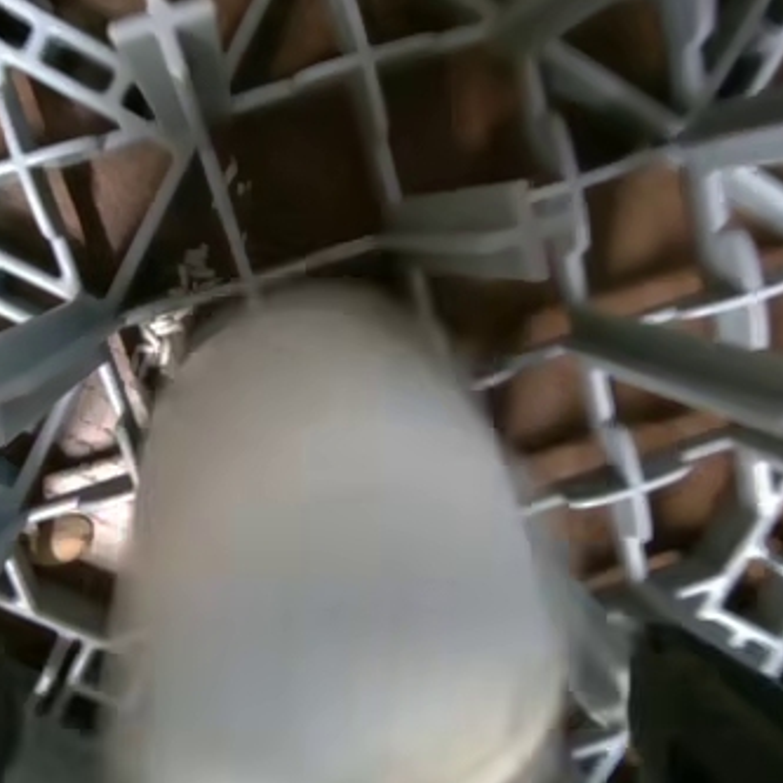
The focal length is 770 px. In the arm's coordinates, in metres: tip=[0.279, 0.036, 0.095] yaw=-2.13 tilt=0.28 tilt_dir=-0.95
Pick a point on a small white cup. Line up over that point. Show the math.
Small white cup: pixel (342, 563)
Where the gripper would land: (304, 669)
Error right in the picture ≈ 0.006 m
Error up in the picture ≈ 0.011 m
Picture right, in the arm's axes = (cos(yaw), sin(yaw)) = (cos(-2.13), sin(-2.13)) = (-0.531, -0.848)
Picture up, in the arm's axes = (-sin(yaw), cos(yaw)) = (0.848, -0.531)
Move = error right × picture right + error up × picture up = 0.006 × (-0.531, -0.848) + 0.011 × (0.848, -0.531) = (0.006, -0.011) m
Goal = tip + move = (0.279, 0.036) + (0.006, -0.011) = (0.285, 0.025) m
Length of the move = √(0.006² + (-0.011)²) = 0.013 m
Already lined up (within 0.02 m)? 0.013 < 0.02, so yes
